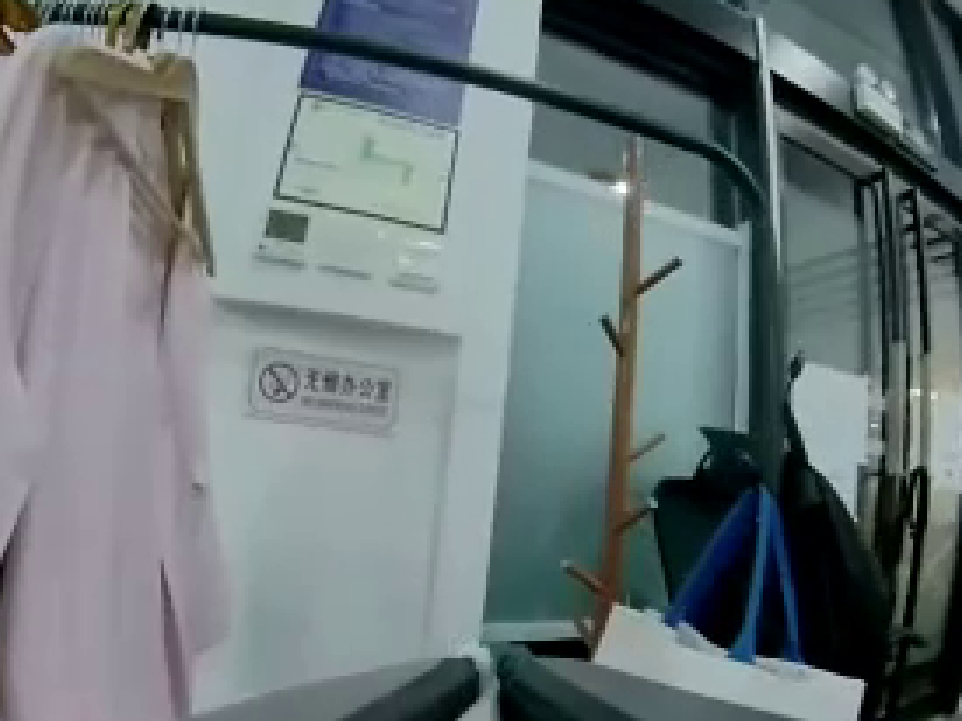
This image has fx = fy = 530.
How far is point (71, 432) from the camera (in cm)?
29.0
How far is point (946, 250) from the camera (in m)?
2.089
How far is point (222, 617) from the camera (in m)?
0.675
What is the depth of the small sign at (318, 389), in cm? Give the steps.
Physical size ≈ 24.4 cm
Edges: (253, 381), (399, 400)
Size in pixels = √((399 − 253)² + (400 − 381)²) = 147 px
Distance = focal length × physical size / size in pixels = 530 × 24.4 / 147 = 88.0 cm
